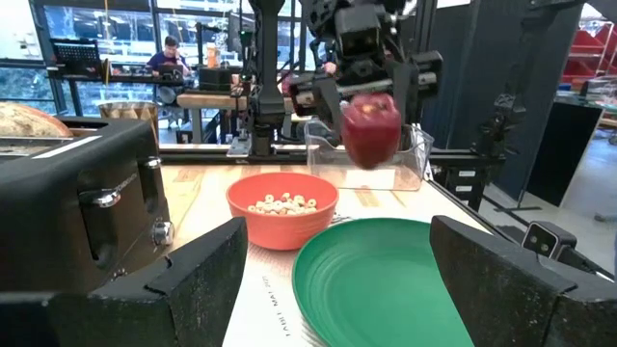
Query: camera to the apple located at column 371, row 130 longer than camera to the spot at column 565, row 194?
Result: No
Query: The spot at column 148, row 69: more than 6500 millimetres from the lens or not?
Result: No
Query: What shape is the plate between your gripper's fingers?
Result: The plate is round.
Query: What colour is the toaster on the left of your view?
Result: Black
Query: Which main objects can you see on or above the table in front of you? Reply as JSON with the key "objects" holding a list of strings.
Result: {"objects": ["toaster", "bread", "bowl", "ring-shaped cereal", "plate", "apple", "clear container", "robot arm"]}
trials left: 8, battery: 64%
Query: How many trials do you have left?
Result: I have 8 trials left.
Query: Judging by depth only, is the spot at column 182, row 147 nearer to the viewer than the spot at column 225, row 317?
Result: No
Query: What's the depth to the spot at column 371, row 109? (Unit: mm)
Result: Roughly 281 millimetres.
